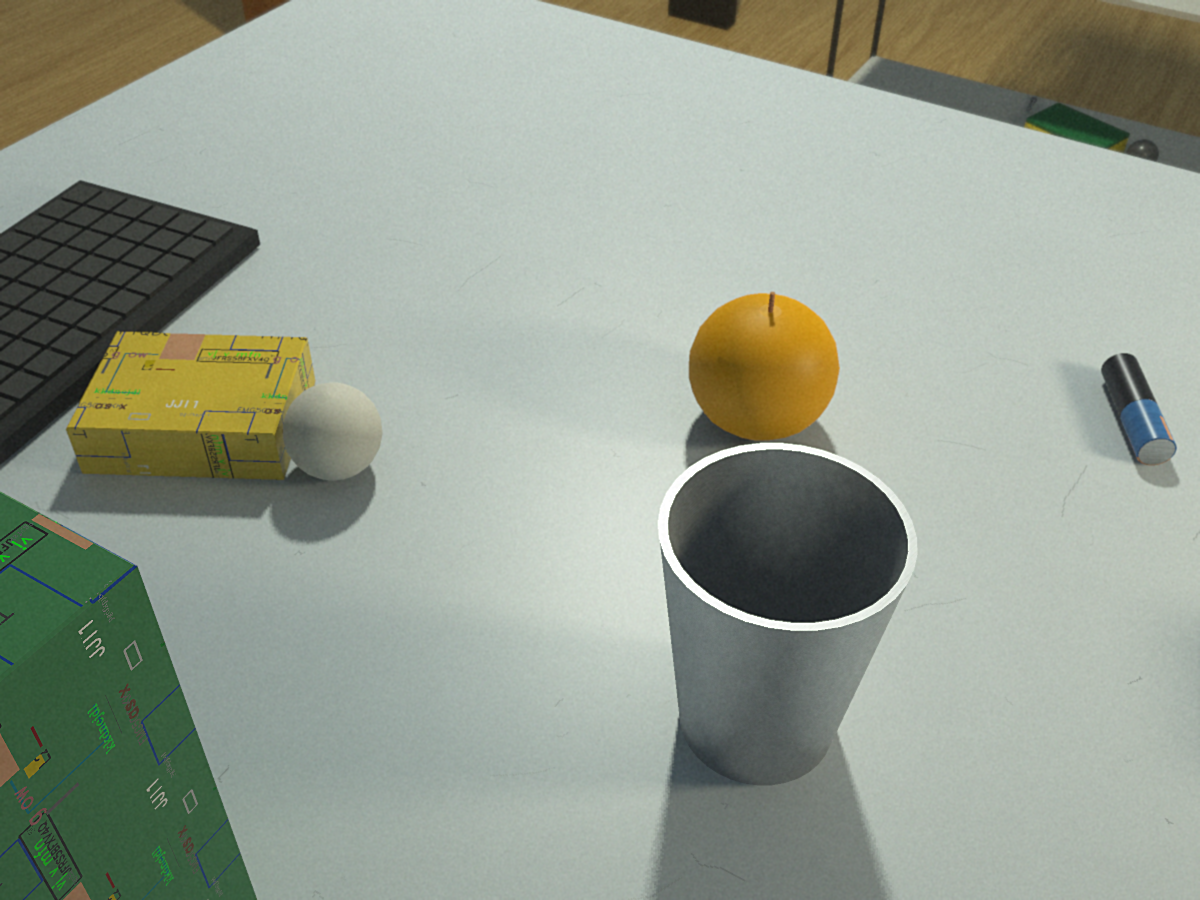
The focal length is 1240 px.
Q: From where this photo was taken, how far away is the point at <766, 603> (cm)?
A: 48.6 cm.
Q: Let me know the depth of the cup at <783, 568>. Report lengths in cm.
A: 47.4 cm.
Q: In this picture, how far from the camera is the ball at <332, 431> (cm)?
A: 55.1 cm.
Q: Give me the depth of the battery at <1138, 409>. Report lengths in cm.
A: 60.0 cm.
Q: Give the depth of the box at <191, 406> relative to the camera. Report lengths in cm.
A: 57.4 cm.
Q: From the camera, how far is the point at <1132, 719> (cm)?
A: 48.7 cm.
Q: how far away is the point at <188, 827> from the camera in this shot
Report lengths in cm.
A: 36.8 cm.
